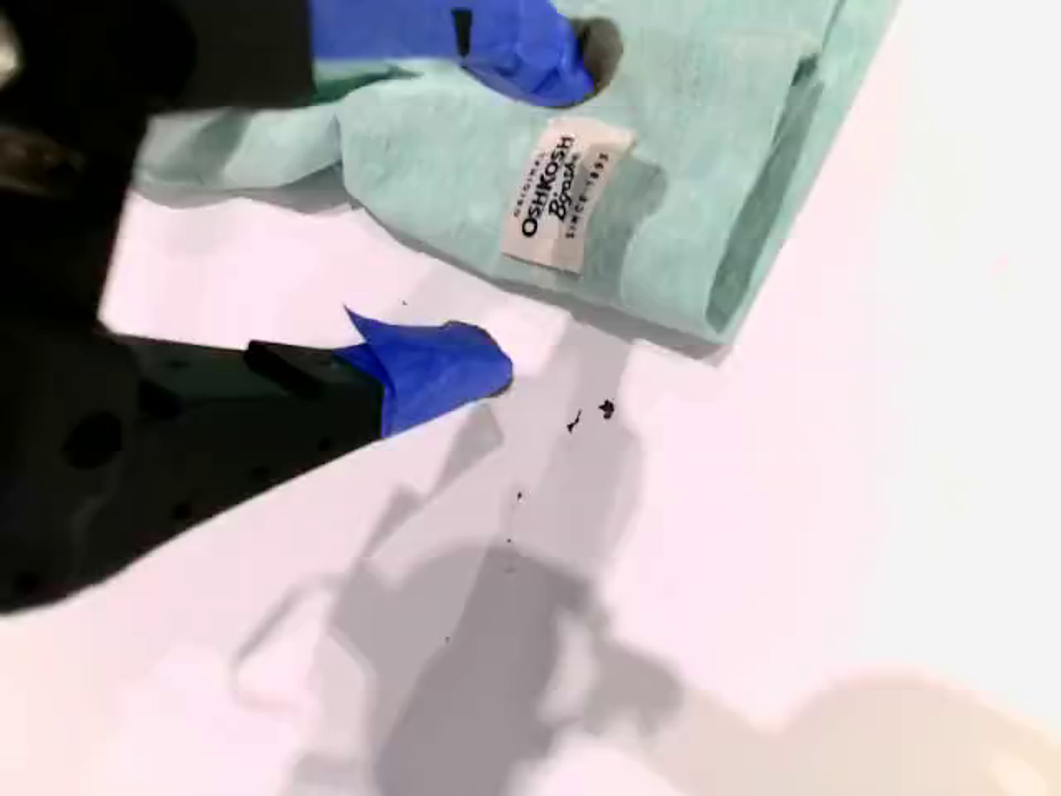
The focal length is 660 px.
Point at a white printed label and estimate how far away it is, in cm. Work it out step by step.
Position in the image: (562, 198)
Opposite edges: (535, 264), (594, 119)
Size in the image = √((594 - 535)² + (264 - 119)²) = 157 px
True size ≈ 2.3 cm
Depth = focal length · true size / size in the image = 660 · 2.3 / 157 = 9.7 cm
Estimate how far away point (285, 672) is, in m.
0.130
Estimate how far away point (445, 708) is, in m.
0.108
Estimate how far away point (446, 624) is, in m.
0.111
